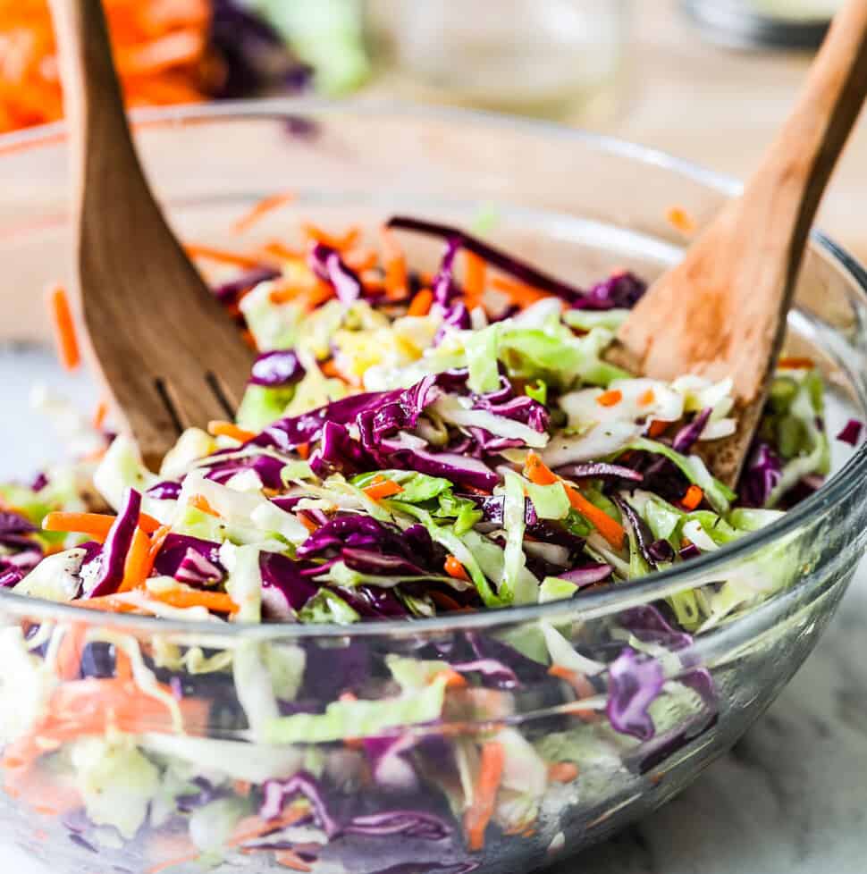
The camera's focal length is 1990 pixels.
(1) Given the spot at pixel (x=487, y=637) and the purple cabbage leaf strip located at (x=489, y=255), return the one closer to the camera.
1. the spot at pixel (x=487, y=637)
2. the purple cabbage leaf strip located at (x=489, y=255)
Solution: 1.
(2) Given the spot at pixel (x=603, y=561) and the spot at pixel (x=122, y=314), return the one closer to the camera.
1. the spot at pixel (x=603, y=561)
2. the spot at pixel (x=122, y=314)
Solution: 1.
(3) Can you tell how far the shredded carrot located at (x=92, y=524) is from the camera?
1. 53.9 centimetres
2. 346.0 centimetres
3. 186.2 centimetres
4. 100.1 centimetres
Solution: 1.
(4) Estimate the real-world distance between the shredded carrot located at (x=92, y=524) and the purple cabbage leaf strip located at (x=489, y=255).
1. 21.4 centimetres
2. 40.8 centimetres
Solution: 1.
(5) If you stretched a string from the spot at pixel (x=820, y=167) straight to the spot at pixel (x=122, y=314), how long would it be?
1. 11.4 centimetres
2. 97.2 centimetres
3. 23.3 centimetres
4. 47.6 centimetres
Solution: 3.
